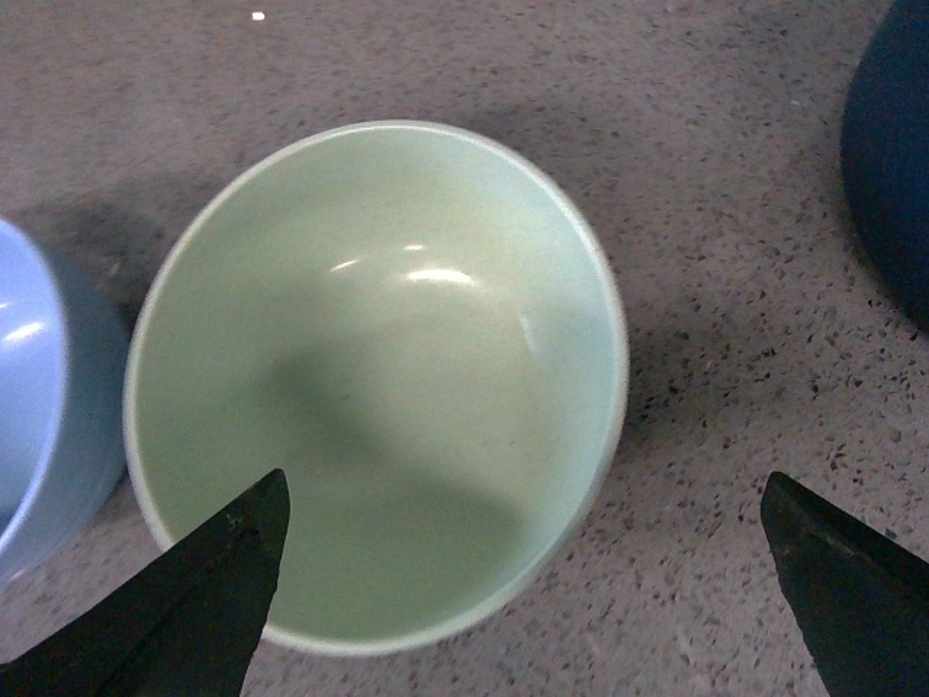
The green bowl at (385,318) must be brought in line with the gripper. Does it move left or right in the image? Return JSON. -> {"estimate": "right"}
In the camera view, which horizontal direction from the blue bowl at (63,334) is the gripper in? Return JSON. -> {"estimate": "right"}
